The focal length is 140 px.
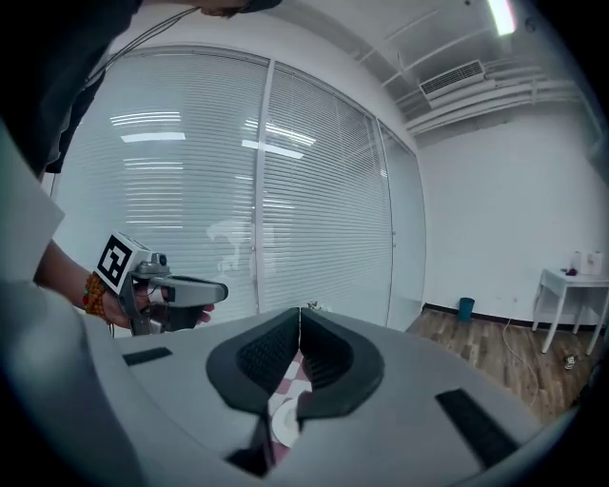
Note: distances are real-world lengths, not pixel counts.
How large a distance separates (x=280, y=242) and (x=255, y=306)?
314 mm

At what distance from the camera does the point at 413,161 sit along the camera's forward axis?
1615 mm

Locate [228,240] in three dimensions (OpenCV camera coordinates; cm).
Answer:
(-29.8, -0.3, 54.6)

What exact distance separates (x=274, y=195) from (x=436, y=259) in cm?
238.9

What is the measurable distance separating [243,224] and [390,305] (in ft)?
4.566

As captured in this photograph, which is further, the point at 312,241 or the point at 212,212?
the point at 312,241

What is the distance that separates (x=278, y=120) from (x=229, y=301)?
3.059ft

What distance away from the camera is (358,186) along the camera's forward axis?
932 millimetres

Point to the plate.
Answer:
(283, 420)

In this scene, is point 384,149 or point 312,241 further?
point 384,149

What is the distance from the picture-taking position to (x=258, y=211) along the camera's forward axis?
0.601m

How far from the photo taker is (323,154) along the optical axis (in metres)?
0.786

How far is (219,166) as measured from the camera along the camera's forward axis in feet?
1.707

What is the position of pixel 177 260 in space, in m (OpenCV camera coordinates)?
(-0.478, 0.074, 0.447)

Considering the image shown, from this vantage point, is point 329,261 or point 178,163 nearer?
point 178,163

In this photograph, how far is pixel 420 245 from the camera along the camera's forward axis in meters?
1.546

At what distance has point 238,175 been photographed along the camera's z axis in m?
0.561

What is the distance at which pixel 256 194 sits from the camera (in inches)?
23.55
